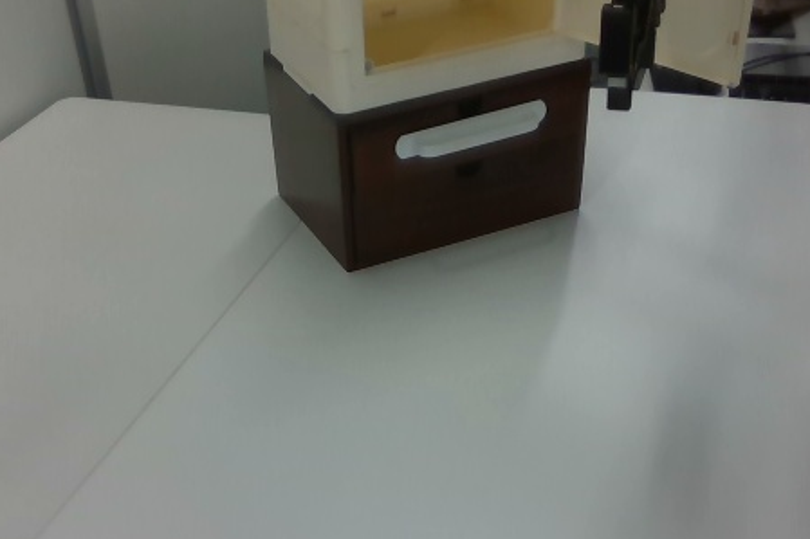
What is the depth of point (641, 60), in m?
1.077
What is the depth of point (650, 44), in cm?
106.3
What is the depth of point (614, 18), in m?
0.946
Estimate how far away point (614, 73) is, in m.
0.971
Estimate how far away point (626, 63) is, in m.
0.962
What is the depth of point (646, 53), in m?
1.070
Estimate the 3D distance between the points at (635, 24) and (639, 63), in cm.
10.4
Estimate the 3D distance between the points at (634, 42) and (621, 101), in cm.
5.3
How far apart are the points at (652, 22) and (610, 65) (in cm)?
11.1
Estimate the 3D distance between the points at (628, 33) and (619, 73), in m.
0.036
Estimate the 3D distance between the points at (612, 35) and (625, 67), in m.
0.030
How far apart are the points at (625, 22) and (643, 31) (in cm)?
4.1
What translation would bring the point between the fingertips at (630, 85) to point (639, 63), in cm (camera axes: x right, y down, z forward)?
1.6, -2.9, 2.8
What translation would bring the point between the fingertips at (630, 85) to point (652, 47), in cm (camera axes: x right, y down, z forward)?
2.4, -4.0, 1.3
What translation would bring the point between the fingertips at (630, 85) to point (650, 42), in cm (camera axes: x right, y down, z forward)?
2.2, -4.4, 1.0
